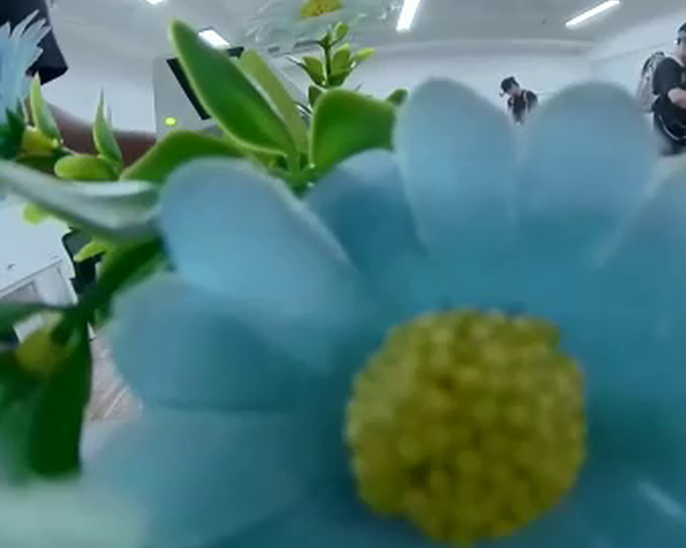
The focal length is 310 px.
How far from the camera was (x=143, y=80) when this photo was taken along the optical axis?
3831mm

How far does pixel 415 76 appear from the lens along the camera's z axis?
478.0cm

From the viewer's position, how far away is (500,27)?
4.072 m

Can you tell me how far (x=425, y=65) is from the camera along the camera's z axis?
4701 millimetres

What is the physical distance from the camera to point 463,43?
4.417 meters

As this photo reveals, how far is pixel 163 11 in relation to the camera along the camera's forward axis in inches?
115.32

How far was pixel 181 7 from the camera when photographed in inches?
117.67

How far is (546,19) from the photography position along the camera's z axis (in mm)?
3779

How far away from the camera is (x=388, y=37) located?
4528mm
